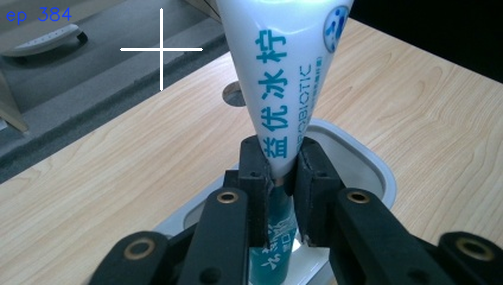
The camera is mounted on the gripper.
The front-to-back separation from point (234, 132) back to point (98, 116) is 34.6 in.
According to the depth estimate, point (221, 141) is 12.1 in from the camera.
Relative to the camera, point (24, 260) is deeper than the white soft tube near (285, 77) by 6.9 in.
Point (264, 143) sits 3.4 in from the camera.
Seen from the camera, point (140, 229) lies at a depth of 10.0 in.
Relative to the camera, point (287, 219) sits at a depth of 4.2 in.
